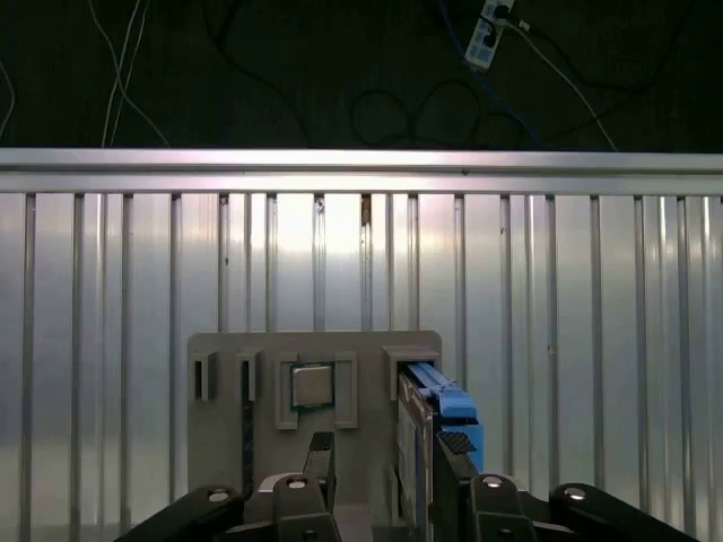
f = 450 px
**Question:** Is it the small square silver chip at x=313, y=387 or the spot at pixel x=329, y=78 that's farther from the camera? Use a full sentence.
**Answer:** Given the small square silver chip at x=313, y=387 and the spot at pixel x=329, y=78, the farther one from the lens is the spot at pixel x=329, y=78.

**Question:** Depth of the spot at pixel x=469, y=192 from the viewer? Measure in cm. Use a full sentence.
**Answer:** The spot at pixel x=469, y=192 appears at a camera distance of 38.6 centimeters.

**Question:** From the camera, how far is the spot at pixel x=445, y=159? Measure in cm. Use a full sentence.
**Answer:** From where the picture was taken, the spot at pixel x=445, y=159 is about 38.3 centimeters away.

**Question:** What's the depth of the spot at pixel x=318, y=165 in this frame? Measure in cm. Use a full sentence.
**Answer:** The z-distance from the camera to the spot at pixel x=318, y=165 is 38.0 centimeters.

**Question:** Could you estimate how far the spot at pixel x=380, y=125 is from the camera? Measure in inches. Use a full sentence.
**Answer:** The distance from the camera to the spot at pixel x=380, y=125 is 48.8 inches.

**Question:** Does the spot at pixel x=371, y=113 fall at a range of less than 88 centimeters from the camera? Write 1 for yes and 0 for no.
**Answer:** 0

